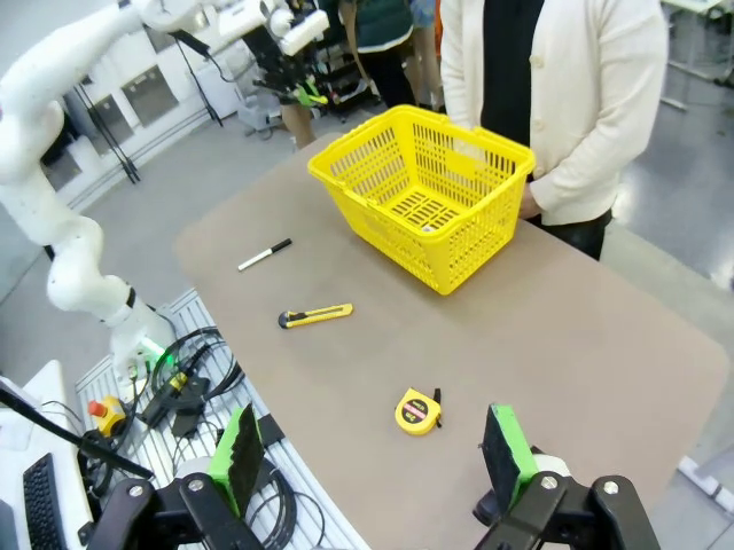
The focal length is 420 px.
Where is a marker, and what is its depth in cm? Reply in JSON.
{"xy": [265, 254], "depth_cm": 91.0}
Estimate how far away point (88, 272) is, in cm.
74.8
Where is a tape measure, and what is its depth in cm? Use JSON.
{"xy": [418, 410], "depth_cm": 57.7}
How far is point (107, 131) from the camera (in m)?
3.388
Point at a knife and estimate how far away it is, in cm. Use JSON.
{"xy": [315, 315], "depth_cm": 75.7}
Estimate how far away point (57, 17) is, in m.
2.467
